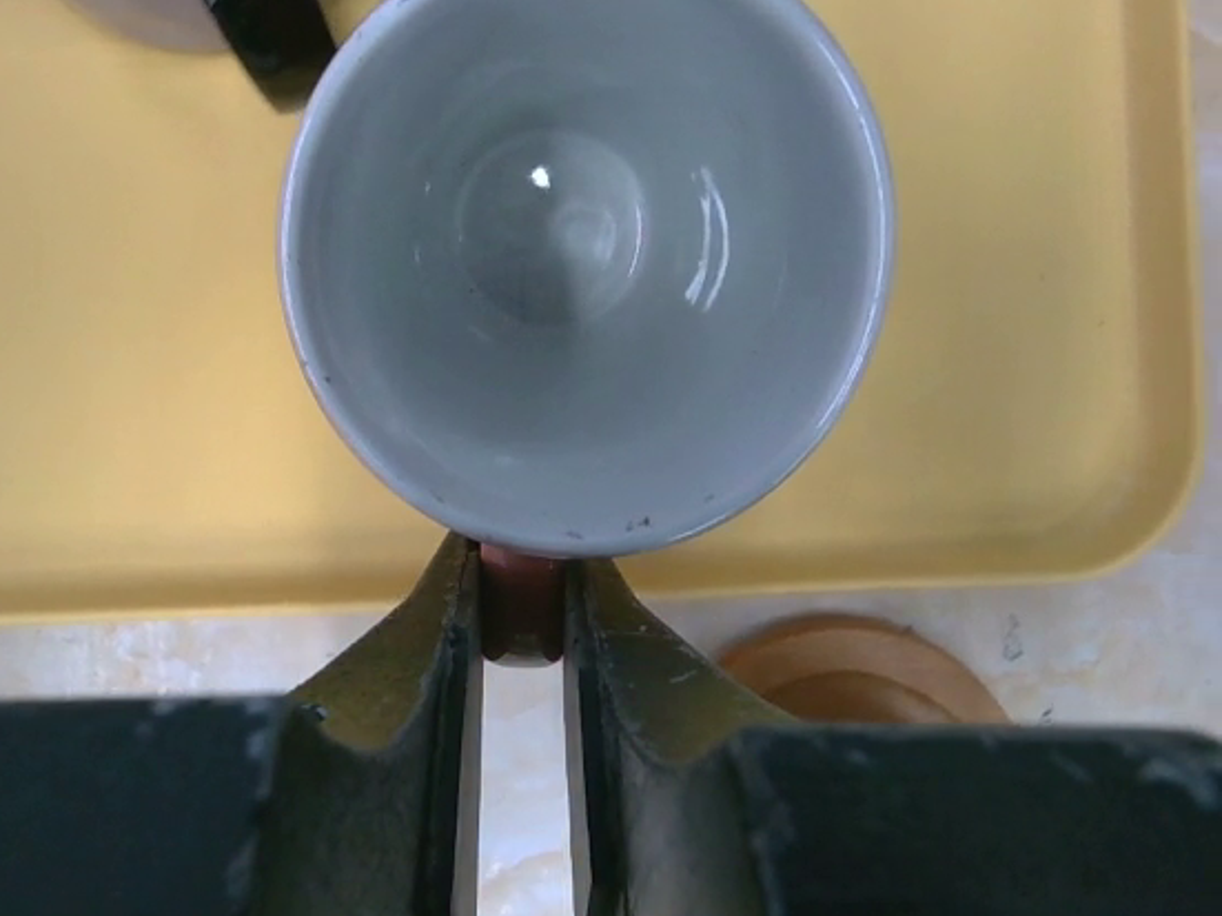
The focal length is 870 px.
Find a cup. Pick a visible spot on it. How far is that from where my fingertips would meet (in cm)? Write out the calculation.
Where the fingertips would meet: at (529, 552), depth ≈ 14.9 cm
Cup: at (588, 200), depth ≈ 12.7 cm
Ahead = object depth - fingertip depth = 12.7 - 14.9 = -2.2 cm
Right of the fingertips ≈ 0.9 cm
Down from the fingertips ≈ -5.4 cm
Distance = √(ahead² + right² + down²) = √((-2.2)² + 0.9² + (-5.4)²) = 5.9 cm
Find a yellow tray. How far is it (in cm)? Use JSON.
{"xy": [60, 418], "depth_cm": 19.2}
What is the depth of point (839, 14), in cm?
20.1
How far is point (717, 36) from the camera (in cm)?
9.6
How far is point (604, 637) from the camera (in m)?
0.096
